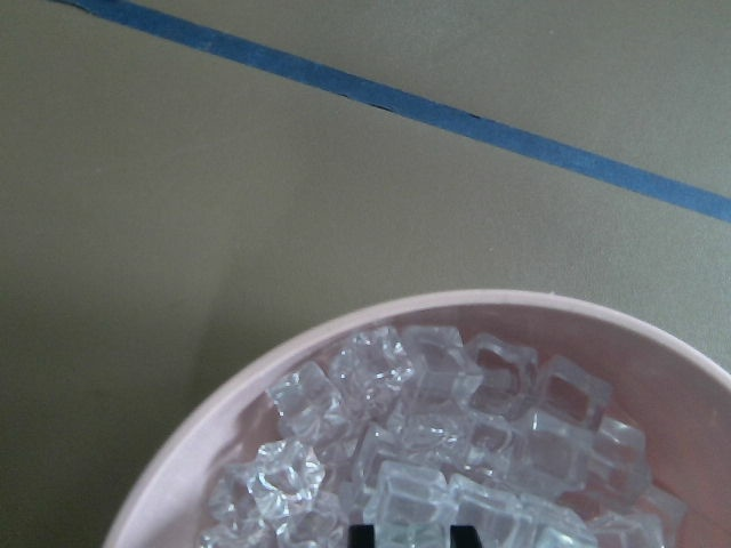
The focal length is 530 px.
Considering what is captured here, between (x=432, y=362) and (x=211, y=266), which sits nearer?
(x=432, y=362)

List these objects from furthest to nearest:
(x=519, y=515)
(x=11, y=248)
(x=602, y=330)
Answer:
(x=11, y=248) → (x=519, y=515) → (x=602, y=330)

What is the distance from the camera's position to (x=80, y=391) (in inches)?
8.66

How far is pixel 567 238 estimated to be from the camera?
22.8cm

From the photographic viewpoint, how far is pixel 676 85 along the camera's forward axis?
9.06 inches

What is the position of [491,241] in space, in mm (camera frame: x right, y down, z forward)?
(54, -13, 227)

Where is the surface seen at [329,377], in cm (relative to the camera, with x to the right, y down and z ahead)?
(-1.2, 3.4, 17.2)

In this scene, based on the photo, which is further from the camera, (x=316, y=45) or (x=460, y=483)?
(x=316, y=45)

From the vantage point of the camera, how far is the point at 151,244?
0.723 feet

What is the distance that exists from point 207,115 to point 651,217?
0.195 meters

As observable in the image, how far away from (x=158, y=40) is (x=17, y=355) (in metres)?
0.143

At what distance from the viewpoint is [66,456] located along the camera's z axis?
220 mm

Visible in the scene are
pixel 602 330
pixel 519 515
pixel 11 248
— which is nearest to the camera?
pixel 602 330

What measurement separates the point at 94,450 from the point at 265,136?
5.90 inches

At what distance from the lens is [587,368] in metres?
0.181

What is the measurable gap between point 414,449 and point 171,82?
0.570 ft

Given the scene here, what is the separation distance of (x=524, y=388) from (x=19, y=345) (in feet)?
0.663

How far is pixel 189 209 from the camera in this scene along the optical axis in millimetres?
221

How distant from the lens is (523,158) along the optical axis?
8.94 inches

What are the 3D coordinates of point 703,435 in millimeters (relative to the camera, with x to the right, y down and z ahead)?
(102, 50, 160)

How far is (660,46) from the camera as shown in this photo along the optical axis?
0.754 ft

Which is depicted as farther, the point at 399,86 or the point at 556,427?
the point at 399,86
